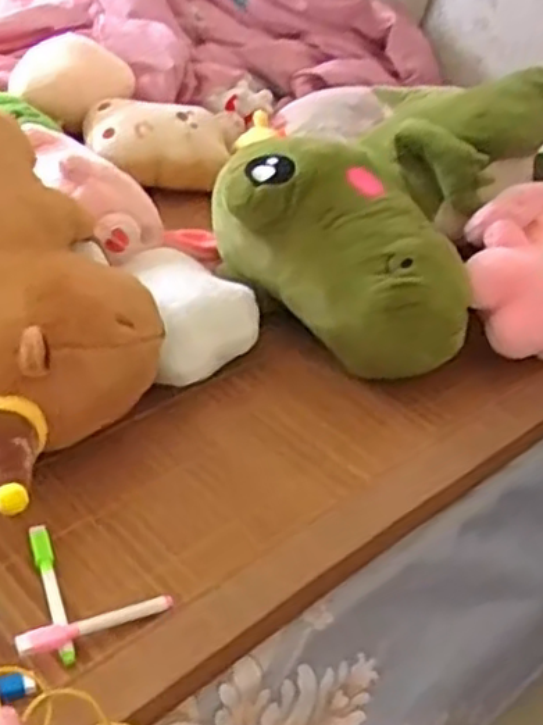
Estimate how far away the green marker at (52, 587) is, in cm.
60.8
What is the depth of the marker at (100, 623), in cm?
58.5
